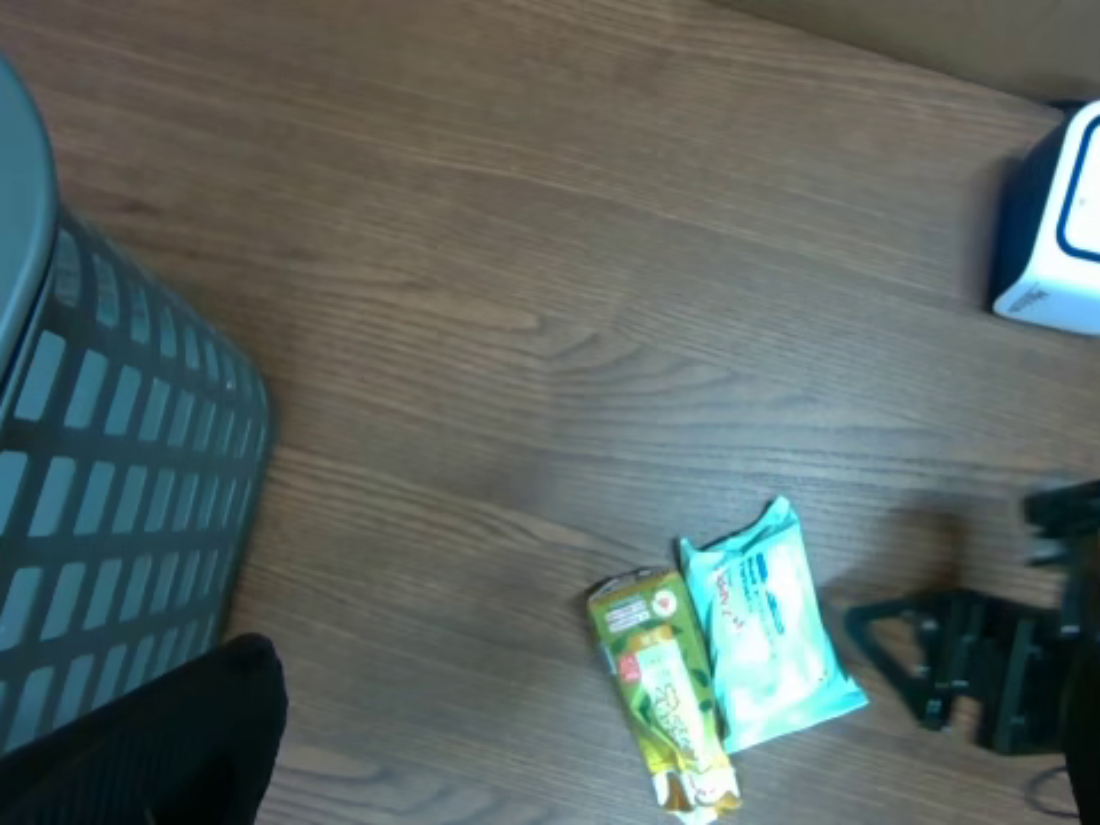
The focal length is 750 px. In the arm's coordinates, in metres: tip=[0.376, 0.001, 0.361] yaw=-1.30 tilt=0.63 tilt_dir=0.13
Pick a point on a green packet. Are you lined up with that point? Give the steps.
Green packet: at (640, 606)
Where the gripper would land, going straight down: (594, 571)
Gap right in the picture ≈ 0.025 m
Gap up in the picture ≈ -0.017 m
Picture right, in the arm's axes = (cos(yaw), sin(yaw)) = (cos(-1.30), sin(-1.30)) = (0.267, -0.964)
Picture up, in the arm's axes = (-sin(yaw), cos(yaw)) = (0.964, 0.267)
Move = gap right · picture right + gap up · picture up = 0.025 · (0.267, -0.964) + (-0.017) · (0.964, 0.267) = (-0.010, -0.029) m
Target = tip + move = (0.376, 0.001) + (-0.010, -0.029) = (0.366, -0.028) m
Distance to move = √((-0.010)² + (-0.029)²) = 0.031 m
Lined up (within 0.02 m)? 0.031 ≥ 0.02, so no
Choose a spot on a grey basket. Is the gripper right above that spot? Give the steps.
Grey basket: at (95, 399)
Where the gripper would land, going straight down: (594, 571)
Gap right in the picture ≈ -0.175 m
Gap up in the picture ≈ 0.063 m
Picture right, in the arm's axes = (cos(yaw), sin(yaw)) = (cos(-1.30), sin(-1.30)) = (0.267, -0.964)
Picture up, in the arm's axes = (-sin(yaw), cos(yaw)) = (0.964, 0.267)
Move = gap right · picture right + gap up · picture up = -0.175 · (0.267, -0.964) + 0.063 · (0.964, 0.267) = (0.014, 0.186) m
Target = tip + move = (0.376, 0.001) + (0.014, 0.186) = (0.390, 0.187) m
Distance to move = √(0.014² + 0.186²) = 0.187 m
Lined up (within 0.02 m)? 0.187 ≥ 0.02, so no
